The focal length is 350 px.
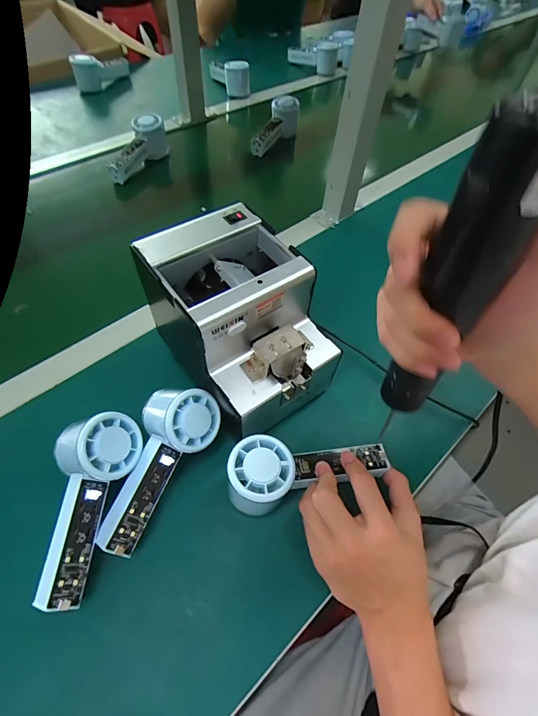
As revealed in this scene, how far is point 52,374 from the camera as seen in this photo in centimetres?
42.1

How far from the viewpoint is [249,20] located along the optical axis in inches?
43.94

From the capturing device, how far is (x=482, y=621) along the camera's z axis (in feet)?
0.881

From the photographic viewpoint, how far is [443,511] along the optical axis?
20.27 inches

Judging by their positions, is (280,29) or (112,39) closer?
(112,39)

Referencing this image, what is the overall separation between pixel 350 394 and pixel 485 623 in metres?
0.225

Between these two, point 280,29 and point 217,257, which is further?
point 280,29

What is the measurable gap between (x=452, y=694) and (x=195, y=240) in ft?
1.393

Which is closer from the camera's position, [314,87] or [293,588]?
[293,588]

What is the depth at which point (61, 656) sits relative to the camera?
27.2 cm

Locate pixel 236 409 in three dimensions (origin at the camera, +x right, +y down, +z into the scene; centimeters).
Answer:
(-2.9, 4.5, 31.2)

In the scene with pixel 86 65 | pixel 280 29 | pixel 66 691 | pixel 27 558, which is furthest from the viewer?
pixel 280 29

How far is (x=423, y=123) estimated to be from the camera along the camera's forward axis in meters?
1.100

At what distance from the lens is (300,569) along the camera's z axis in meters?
0.310

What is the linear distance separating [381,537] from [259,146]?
0.715 m

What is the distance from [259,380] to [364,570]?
17.3cm

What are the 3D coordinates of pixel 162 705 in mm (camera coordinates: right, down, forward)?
(-78, 256, 260)

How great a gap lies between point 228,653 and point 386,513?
0.542 feet

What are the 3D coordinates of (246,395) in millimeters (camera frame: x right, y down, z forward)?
(-20, 34, 319)

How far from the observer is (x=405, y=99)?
1.078m

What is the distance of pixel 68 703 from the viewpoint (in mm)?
255

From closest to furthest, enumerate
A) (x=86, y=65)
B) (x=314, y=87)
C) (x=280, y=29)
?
(x=86, y=65) < (x=314, y=87) < (x=280, y=29)

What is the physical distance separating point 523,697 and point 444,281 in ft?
0.809
